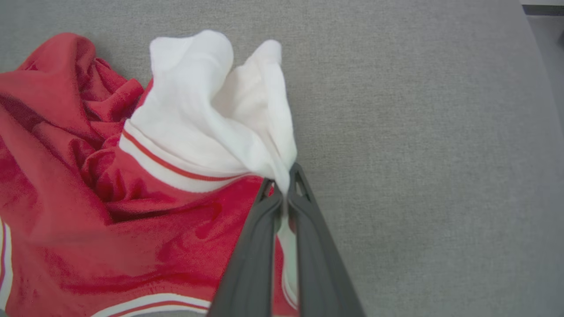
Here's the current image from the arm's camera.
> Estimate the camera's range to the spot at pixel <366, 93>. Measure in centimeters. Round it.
~19 centimeters
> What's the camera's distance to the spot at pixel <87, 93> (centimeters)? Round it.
~17 centimeters
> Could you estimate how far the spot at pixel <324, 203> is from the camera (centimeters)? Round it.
~18 centimeters
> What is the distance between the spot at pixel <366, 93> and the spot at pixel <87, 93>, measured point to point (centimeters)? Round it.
~24 centimeters
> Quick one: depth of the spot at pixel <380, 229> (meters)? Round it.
~0.18 meters
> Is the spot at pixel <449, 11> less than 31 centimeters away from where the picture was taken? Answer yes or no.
Yes
